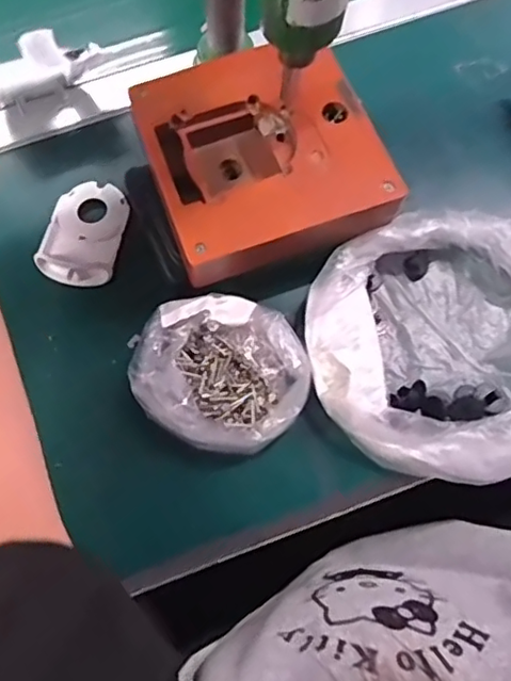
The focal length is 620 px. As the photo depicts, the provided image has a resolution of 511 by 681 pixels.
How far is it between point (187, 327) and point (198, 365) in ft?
0.086

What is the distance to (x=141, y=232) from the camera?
1.483ft

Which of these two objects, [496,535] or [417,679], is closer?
[417,679]

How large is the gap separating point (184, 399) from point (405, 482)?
150mm

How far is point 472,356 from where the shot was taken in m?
0.446

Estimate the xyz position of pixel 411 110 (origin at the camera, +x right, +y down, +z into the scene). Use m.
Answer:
(0.129, -0.193, 0.509)

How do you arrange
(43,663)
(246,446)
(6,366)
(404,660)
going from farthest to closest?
(246,446)
(6,366)
(404,660)
(43,663)

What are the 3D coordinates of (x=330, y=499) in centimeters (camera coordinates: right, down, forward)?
(4.6, 9.9, 42.0)

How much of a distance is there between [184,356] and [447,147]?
27.5 cm

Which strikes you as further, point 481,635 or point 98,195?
point 98,195

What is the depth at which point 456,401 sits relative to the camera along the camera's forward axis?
1.415ft

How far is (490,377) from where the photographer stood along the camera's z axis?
439mm

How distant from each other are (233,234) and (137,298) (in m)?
0.097

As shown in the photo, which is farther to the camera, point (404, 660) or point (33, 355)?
point (33, 355)

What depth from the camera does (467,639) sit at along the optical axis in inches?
11.20

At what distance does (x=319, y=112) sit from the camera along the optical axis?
41.8cm

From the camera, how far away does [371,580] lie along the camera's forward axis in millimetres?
320

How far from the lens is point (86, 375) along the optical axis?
0.435 meters

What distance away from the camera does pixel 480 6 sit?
0.543 m

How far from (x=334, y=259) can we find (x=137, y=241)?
0.146 m

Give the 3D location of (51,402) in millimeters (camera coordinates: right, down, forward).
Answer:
(-143, 42, 426)

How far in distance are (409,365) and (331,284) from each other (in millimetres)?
78

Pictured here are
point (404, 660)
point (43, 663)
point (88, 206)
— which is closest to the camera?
point (43, 663)
